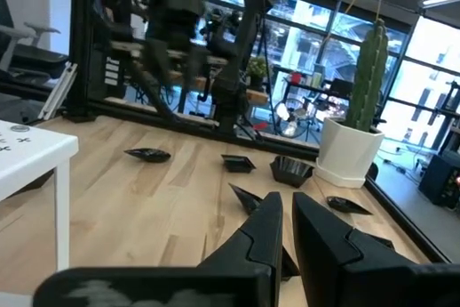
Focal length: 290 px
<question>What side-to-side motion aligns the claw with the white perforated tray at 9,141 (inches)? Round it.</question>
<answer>6 in to the left</answer>
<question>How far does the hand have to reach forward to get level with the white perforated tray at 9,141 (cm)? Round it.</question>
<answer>about 6 cm</answer>
